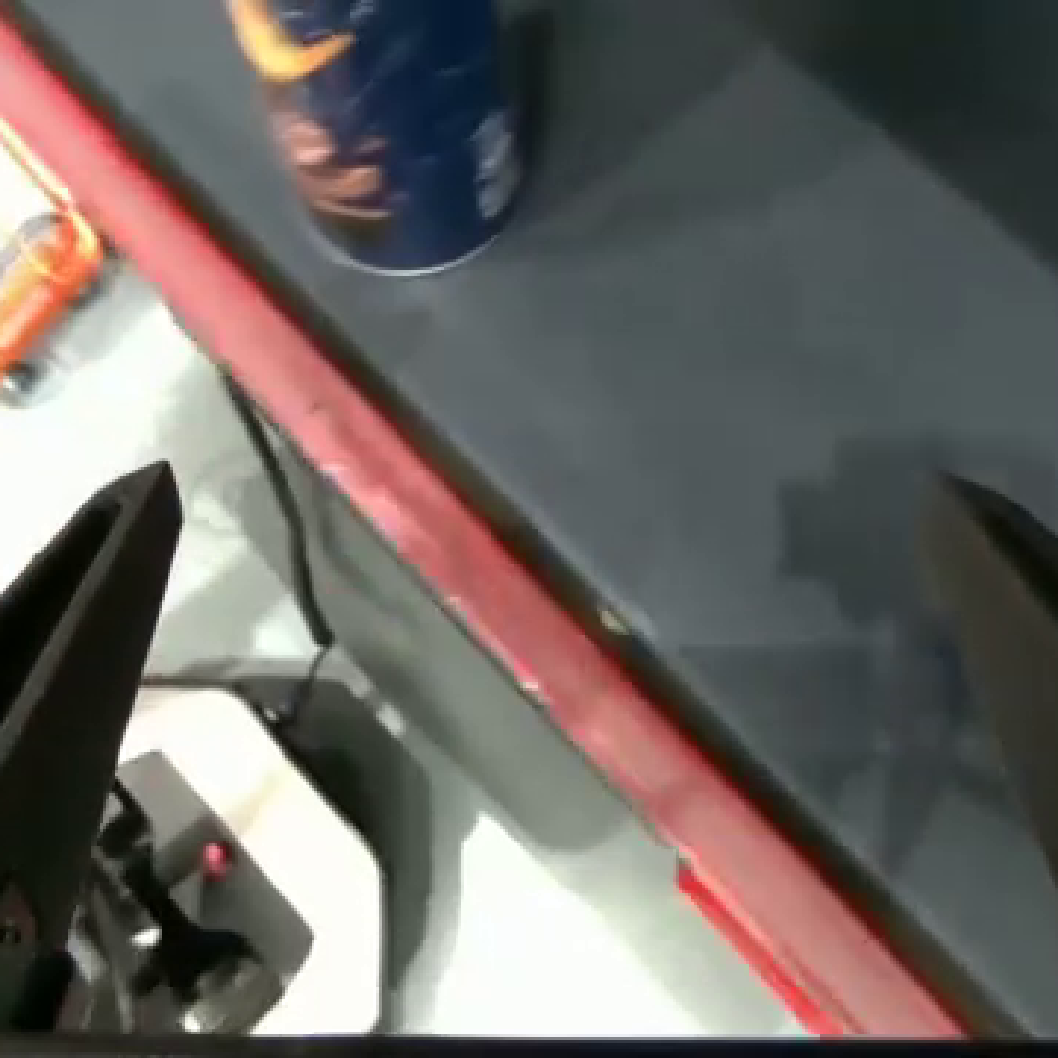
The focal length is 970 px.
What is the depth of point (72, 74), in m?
0.291
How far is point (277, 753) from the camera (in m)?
1.078
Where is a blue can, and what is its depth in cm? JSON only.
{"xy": [377, 69], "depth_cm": 19.0}
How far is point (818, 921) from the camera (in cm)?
24.0
